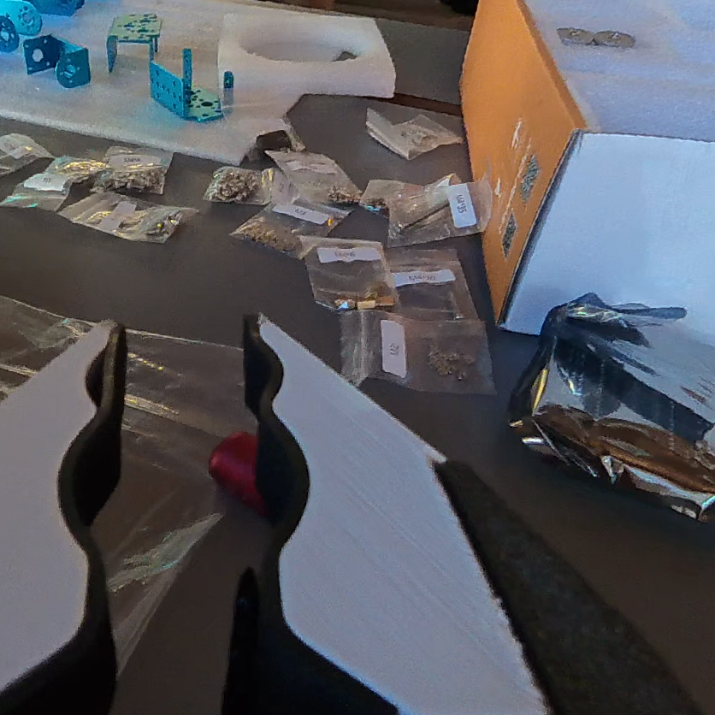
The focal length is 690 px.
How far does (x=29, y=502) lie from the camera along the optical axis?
3.12 inches

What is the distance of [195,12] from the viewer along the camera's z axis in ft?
1.965

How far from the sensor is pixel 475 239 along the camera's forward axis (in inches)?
14.46

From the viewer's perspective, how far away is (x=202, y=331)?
0.287m

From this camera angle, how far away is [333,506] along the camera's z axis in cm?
8.8

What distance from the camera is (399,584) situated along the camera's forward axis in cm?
7.8

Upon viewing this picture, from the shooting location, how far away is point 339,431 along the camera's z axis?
10.2 cm

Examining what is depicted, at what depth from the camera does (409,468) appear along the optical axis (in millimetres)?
97

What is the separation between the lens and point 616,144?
10.31 inches
